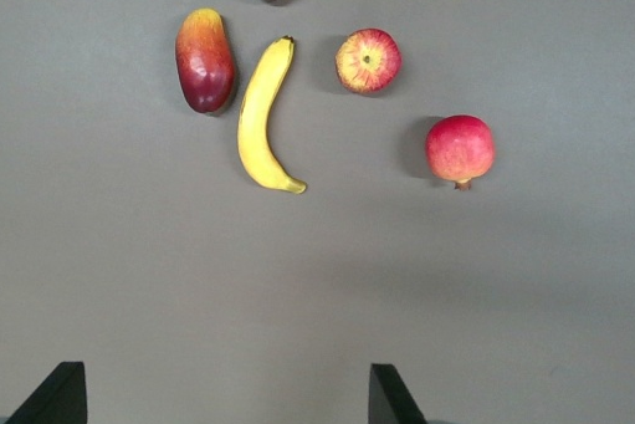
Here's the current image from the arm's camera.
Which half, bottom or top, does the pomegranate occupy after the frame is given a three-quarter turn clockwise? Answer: top
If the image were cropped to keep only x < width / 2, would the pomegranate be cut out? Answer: yes
